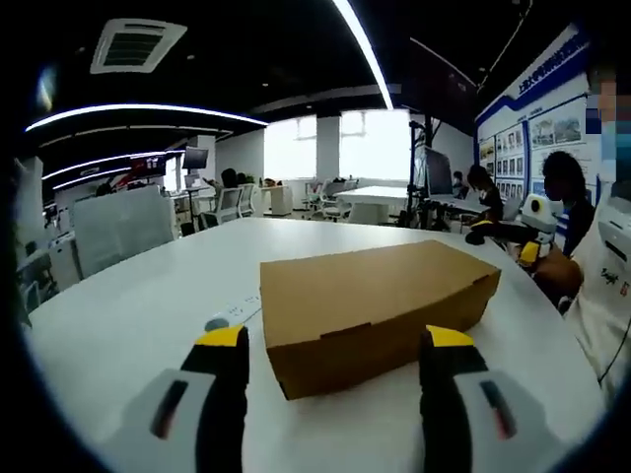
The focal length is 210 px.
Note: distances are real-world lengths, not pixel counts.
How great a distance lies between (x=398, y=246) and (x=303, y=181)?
510.8cm

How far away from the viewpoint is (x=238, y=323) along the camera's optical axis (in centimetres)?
26.8

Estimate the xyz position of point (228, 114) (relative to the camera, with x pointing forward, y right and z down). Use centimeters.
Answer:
(364.7, -230.8, -280.9)

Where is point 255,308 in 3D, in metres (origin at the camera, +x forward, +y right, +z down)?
(0.308, -0.121, 0.113)

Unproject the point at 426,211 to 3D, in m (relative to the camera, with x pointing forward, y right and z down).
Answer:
(1.006, 0.503, -0.148)

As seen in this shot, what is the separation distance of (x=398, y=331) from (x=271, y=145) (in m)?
6.108

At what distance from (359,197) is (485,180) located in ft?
4.545

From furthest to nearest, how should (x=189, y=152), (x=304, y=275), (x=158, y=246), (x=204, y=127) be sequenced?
1. (x=204, y=127)
2. (x=189, y=152)
3. (x=158, y=246)
4. (x=304, y=275)

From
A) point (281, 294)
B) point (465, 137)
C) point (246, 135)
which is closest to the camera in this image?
point (281, 294)

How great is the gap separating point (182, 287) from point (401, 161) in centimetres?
477.0

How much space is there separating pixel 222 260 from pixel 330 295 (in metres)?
0.415

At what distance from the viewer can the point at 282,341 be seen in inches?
5.16

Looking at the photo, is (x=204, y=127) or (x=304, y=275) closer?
(x=304, y=275)

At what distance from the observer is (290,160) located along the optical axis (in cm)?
525.5

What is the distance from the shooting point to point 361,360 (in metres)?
0.162

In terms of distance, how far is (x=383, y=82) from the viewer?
251.3 centimetres

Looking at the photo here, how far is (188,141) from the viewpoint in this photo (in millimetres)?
4978

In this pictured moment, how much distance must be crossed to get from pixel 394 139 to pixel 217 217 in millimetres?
3986

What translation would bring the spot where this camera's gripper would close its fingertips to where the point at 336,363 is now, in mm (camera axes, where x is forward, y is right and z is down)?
(28, 8, 53)

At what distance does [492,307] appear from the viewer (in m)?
0.273

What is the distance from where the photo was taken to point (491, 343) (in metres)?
0.199

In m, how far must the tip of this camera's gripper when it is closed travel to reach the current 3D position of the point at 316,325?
0.030

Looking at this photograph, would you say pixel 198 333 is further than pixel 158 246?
No

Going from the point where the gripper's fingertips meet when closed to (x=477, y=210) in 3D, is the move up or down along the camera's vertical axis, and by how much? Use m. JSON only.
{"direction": "up", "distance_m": 0.167}

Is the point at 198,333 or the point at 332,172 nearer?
the point at 198,333

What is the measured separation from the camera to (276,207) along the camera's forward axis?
15.578 ft

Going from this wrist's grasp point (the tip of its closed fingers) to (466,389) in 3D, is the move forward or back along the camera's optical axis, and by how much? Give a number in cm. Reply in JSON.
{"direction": "back", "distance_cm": 8.1}
